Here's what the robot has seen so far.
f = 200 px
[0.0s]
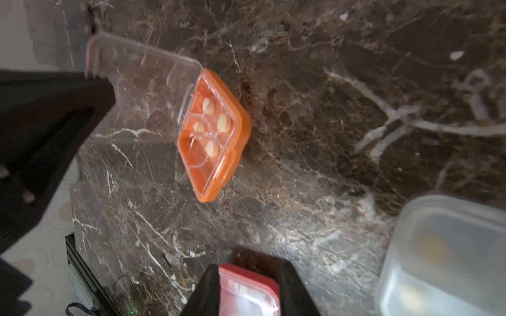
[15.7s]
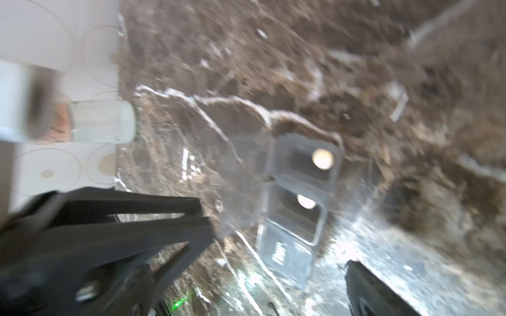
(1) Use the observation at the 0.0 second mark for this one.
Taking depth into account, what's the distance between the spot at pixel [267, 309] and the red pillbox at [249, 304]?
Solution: 0.7 in
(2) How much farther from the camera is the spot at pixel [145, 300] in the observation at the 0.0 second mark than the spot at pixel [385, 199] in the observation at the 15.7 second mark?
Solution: 7.6 in
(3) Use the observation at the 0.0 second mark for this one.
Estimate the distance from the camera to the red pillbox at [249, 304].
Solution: 6.3 in
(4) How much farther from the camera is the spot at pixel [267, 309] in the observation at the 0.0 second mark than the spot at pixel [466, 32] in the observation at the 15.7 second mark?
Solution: 2.4 in
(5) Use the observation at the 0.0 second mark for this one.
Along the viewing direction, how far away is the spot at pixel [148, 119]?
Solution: 5.9 in
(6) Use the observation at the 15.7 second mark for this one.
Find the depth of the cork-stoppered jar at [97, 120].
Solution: 11.0 in
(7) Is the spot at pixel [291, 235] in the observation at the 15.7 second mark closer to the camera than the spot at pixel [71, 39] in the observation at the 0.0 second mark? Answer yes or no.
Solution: Yes
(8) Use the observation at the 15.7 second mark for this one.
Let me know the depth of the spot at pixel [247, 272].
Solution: 7.6 in
